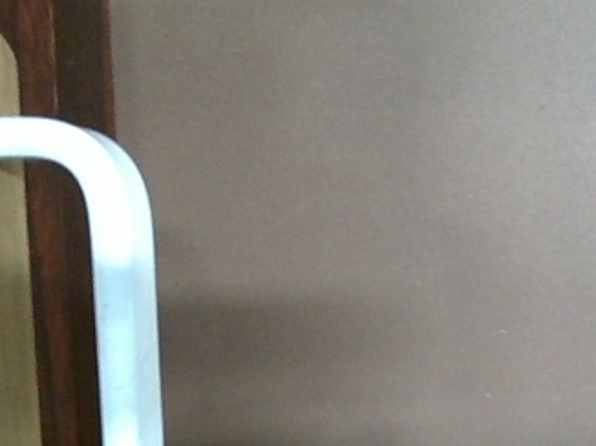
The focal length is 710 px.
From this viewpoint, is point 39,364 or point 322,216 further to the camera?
point 322,216

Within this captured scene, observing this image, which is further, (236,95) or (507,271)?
(236,95)

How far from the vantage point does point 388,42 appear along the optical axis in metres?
0.276

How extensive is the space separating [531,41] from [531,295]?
0.096m

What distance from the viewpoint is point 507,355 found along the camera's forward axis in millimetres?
266

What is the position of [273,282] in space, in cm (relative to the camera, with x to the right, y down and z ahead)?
(-0.9, 2.4, 28.7)

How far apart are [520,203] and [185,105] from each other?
0.452ft

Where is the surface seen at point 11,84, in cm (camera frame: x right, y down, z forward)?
(-6.0, -2.9, 16.0)

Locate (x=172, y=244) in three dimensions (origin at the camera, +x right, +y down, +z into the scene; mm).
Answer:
(-50, 9, 296)

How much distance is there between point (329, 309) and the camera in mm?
282

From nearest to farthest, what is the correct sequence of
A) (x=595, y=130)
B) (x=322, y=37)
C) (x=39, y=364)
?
(x=39, y=364), (x=595, y=130), (x=322, y=37)

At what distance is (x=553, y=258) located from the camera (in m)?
0.262

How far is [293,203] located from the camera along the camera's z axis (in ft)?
0.934

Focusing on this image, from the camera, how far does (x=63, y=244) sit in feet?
0.586

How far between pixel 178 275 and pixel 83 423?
11.8 cm

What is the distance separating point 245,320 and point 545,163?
133mm

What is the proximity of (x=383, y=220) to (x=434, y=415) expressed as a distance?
80mm

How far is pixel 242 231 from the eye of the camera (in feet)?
0.949

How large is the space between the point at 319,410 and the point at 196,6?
0.550ft

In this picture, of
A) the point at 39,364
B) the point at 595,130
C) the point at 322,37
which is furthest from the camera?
the point at 322,37

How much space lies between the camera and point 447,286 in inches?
10.68

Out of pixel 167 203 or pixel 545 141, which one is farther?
pixel 167 203

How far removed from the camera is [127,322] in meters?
0.134
